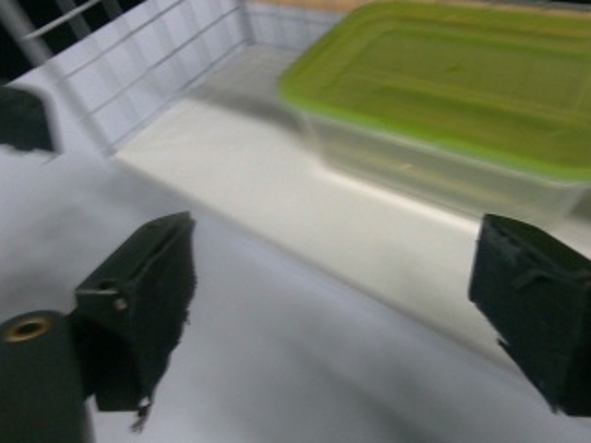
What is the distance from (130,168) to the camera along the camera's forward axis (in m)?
0.262

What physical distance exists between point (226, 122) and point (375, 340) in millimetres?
173

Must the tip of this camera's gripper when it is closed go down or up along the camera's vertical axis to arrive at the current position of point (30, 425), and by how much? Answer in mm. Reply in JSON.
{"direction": "down", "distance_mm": 17}

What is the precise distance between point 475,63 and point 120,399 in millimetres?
245

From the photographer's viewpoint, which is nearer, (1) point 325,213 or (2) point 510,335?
(2) point 510,335

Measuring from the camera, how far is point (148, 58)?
15.05 inches

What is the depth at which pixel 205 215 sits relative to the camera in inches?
9.44

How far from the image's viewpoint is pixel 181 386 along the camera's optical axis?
0.581ft

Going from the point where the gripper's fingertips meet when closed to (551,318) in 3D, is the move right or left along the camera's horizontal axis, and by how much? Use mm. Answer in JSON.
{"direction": "right", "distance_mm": 38}

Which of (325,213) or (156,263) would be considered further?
(325,213)

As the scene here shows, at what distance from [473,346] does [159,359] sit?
127mm

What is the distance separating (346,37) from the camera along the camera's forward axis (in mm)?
223

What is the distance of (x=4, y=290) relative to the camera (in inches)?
9.04

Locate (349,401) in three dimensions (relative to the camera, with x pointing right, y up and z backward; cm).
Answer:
(2.2, -7.3, -16.2)

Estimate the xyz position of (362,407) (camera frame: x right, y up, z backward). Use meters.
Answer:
(0.027, -0.074, -0.160)

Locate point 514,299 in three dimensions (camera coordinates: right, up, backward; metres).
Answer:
(0.045, -0.016, -0.082)

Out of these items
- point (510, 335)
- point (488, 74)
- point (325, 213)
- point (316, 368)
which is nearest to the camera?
point (510, 335)

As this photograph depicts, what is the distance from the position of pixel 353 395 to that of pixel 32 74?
438mm

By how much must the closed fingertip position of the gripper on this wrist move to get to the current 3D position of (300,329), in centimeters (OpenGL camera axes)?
(-0.6, -4.3, -7.2)

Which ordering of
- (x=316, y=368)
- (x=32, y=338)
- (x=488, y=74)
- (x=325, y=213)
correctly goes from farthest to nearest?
(x=488, y=74) → (x=325, y=213) → (x=316, y=368) → (x=32, y=338)

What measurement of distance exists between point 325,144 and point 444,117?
0.071 metres

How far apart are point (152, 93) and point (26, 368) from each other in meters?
0.319

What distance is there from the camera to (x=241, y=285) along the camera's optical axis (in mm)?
205

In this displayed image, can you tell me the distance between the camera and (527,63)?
0.219 meters

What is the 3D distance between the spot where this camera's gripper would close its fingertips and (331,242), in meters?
0.083

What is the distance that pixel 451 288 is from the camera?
170 mm

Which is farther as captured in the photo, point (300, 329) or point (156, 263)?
point (300, 329)
